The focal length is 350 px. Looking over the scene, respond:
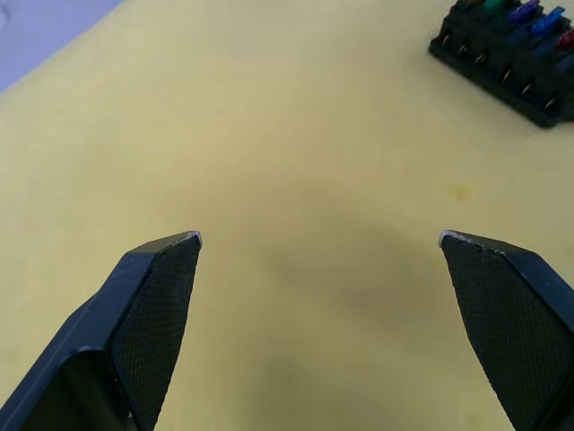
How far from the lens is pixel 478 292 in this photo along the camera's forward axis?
0.272 feet

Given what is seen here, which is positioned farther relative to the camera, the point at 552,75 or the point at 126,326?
the point at 552,75

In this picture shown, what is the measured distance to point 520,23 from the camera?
0.194 m

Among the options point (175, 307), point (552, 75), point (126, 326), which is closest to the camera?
point (126, 326)

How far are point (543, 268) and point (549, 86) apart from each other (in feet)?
0.532

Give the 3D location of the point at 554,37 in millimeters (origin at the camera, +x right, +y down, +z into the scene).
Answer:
(144, -94, 187)

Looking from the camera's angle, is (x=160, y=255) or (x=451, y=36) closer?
(x=160, y=255)

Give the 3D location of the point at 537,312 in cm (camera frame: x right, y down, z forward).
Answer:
(4.6, 1.8, 6.3)

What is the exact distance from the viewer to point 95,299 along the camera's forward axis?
0.062 meters

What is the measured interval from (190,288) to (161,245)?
1.8 cm

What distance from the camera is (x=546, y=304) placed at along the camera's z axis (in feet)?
0.203

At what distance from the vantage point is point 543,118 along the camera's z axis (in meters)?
0.188

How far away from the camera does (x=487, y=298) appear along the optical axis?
0.079 m

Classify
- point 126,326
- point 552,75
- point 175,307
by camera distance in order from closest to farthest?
point 126,326 → point 175,307 → point 552,75

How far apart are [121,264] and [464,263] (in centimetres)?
8.1

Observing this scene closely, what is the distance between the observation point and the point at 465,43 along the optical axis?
0.688ft

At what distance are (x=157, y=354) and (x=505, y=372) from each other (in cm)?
7.1

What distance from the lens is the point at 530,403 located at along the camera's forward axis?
6.5 cm

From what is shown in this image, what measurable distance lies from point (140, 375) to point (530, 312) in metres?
0.073

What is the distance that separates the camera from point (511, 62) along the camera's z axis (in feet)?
0.636

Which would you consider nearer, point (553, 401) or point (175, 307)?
point (553, 401)

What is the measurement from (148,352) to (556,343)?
72mm

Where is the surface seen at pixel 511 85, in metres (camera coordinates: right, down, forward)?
(0.129, -0.072, 0.199)
